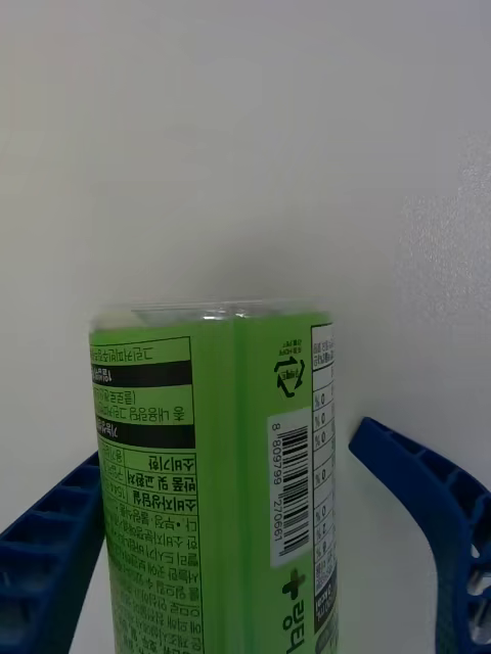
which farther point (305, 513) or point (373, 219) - point (373, 219)
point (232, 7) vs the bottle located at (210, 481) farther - point (232, 7)
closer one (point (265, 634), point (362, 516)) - point (265, 634)
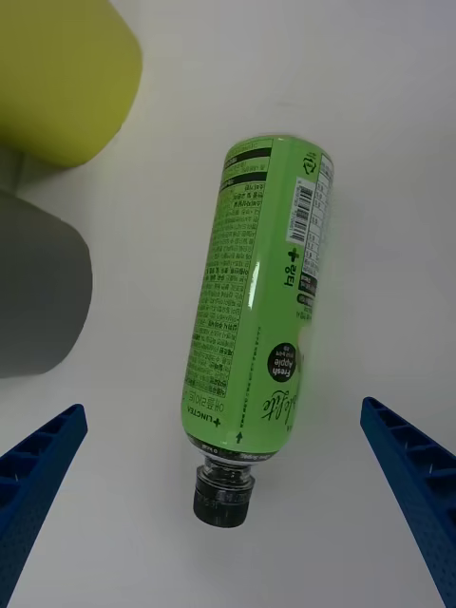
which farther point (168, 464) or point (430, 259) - point (168, 464)
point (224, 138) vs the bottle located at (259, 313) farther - point (224, 138)
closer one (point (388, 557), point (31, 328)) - point (388, 557)
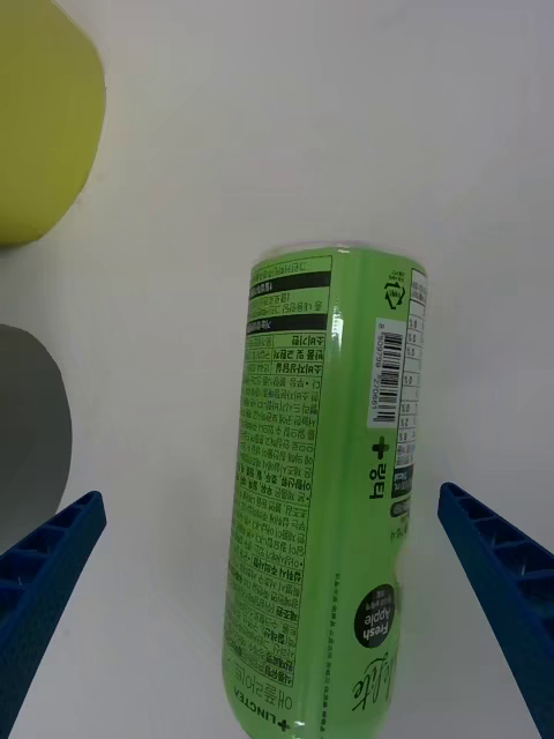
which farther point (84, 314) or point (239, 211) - point (84, 314)
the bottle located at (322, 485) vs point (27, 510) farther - point (27, 510)
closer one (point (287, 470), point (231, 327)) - point (287, 470)
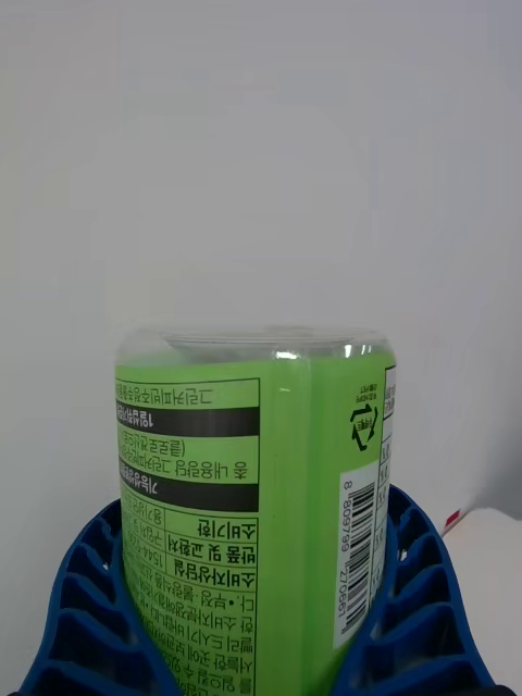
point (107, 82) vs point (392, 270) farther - point (392, 270)
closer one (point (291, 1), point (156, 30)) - point (156, 30)
